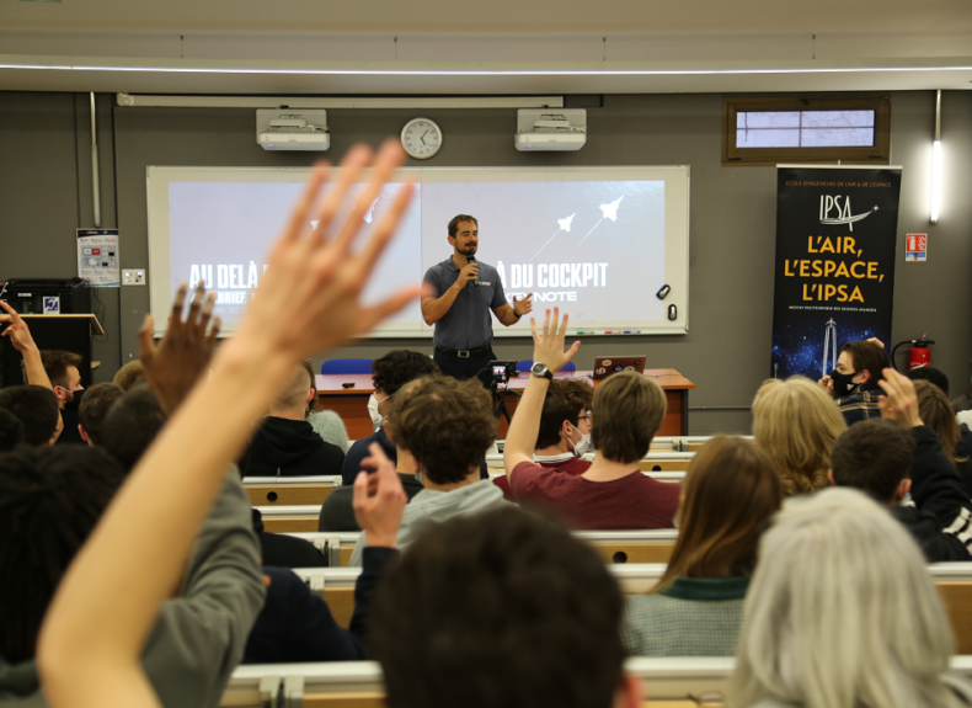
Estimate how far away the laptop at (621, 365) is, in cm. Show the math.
Edge pixels: (593, 368), (644, 367)
Real size ≈ 34.3 cm
Size in pixels = √((644 - 593)² + (368 - 367)²) = 51 px
Focal length ≈ 770 px
Distance = focal length · real size / size in pixels = 770 · 34.3 / 51 = 517.9 cm
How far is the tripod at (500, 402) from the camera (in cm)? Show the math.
Edge pixels: (497, 375), (499, 419)
Real size ≈ 25.9 cm
Size in pixels = √((499 - 497)² + (419 - 375)²) = 44 px
Distance = focal length · real size / size in pixels = 770 · 25.9 / 44 = 453.2 cm
